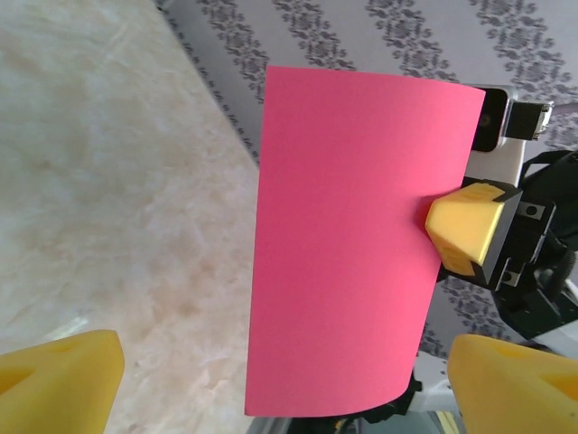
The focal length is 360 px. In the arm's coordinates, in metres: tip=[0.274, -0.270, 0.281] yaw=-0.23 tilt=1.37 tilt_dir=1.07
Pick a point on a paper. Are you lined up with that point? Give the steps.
Paper: pixel (361, 244)
Where the gripper would land if it went straight down: left of the picture
Error right in the picture ≈ 0.051 m
Error up in the picture ≈ 0.070 m
Picture right, in the arm's axes = (cos(yaw), sin(yaw)) = (cos(-0.23), sin(-0.23)) = (0.974, -0.228)
Picture up, in the arm's axes = (-sin(yaw), cos(yaw)) = (0.228, 0.974)
Move = error right × picture right + error up × picture up = 0.051 × (0.974, -0.228) + 0.070 × (0.228, 0.974) = (0.066, 0.057) m
Target = tip + move = (0.274, -0.270) + (0.066, 0.057) = (0.340, -0.213) m
Length of the move = √(0.066² + 0.057²) = 0.087 m
Lined up (within 0.02 m)? 0.087 ≥ 0.02, so no
